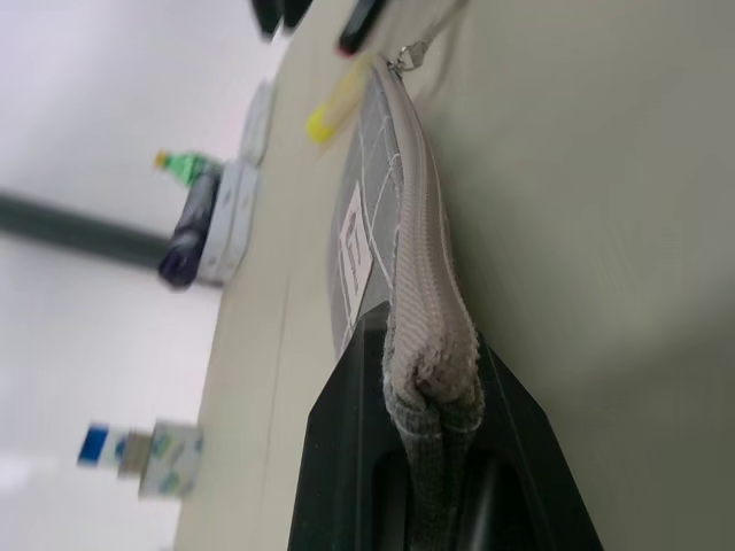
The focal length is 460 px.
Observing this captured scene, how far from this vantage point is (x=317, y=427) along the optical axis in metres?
0.064

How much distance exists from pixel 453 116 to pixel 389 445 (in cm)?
16.9

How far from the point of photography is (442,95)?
211mm

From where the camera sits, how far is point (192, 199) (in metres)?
0.679

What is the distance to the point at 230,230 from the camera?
2.060 feet

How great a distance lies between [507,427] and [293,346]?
273mm

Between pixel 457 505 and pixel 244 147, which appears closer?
pixel 457 505

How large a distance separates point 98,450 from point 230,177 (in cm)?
39.9

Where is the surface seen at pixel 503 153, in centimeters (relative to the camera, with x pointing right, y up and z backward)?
(4.6, 4.2, -15.3)

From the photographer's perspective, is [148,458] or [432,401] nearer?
[432,401]

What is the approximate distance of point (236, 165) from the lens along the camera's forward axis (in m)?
0.701

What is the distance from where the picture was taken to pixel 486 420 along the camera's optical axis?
6.2 centimetres

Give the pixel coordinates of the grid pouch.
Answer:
(396, 219)

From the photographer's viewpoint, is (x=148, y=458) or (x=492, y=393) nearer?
(x=492, y=393)

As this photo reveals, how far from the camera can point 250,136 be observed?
0.712 metres

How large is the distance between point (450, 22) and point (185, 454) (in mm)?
531

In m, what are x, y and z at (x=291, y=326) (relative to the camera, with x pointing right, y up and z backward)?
(-0.056, -0.036, -0.342)

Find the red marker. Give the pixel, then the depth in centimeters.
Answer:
(362, 25), 35.1 centimeters

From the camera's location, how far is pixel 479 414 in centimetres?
6.1
